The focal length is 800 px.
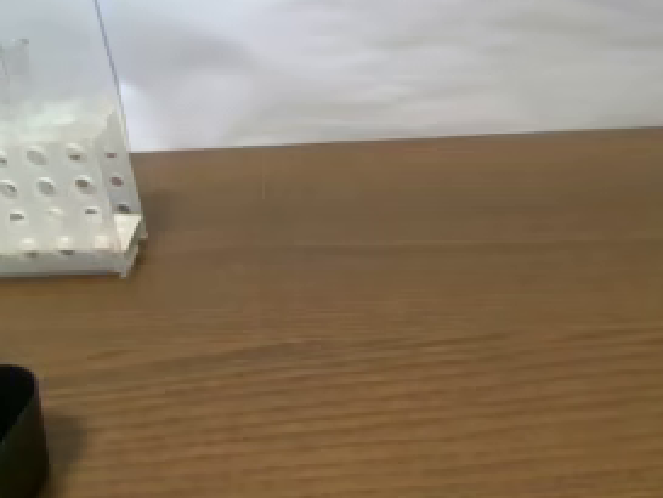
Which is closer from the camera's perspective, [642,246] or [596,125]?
[642,246]

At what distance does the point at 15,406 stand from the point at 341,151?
0.343 m

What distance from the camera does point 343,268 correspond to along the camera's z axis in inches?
18.61

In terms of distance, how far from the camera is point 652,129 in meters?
0.610

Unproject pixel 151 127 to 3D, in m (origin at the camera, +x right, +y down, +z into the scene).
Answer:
(-0.139, -0.094, 0.641)

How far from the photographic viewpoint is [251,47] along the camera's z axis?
60.6cm

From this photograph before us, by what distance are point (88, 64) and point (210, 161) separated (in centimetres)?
11.5

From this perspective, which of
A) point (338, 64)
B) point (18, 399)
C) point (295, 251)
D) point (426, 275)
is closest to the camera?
point (18, 399)

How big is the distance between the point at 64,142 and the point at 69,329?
0.102 meters

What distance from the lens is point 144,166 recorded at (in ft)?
2.062

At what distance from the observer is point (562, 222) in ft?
1.634

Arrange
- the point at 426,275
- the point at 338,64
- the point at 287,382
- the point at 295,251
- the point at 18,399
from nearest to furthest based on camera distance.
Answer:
the point at 18,399, the point at 287,382, the point at 426,275, the point at 295,251, the point at 338,64

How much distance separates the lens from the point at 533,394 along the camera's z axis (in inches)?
14.22

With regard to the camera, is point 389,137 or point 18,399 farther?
point 389,137

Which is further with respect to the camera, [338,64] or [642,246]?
[338,64]

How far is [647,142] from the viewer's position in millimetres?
588

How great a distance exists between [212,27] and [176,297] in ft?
0.770

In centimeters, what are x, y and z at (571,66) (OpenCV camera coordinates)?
(18.2, -13.7, 59.4)

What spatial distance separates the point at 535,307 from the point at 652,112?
27.1 cm

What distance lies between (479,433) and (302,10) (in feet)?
1.194

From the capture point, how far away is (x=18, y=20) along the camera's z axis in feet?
2.000

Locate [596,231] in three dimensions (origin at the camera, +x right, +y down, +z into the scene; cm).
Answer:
(16.4, -1.0, 48.3)

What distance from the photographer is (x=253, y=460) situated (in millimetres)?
344
